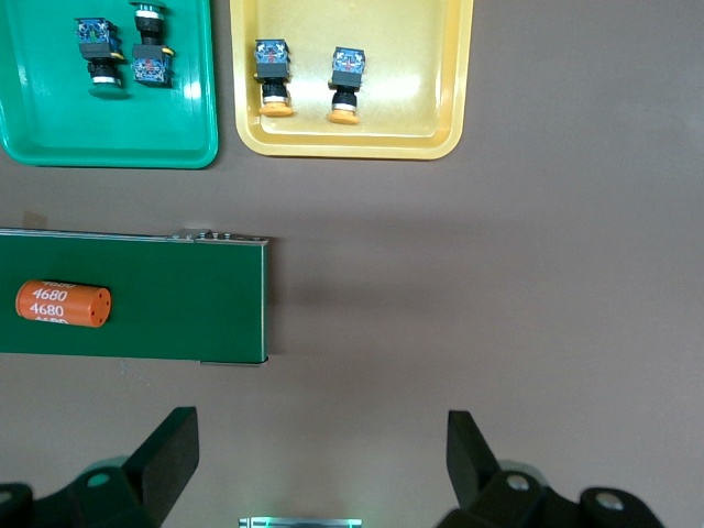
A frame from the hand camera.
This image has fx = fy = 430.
Robot, is the green tray near (189, 294) under 88 centimetres from your finger tips? (Y/N) -> Y
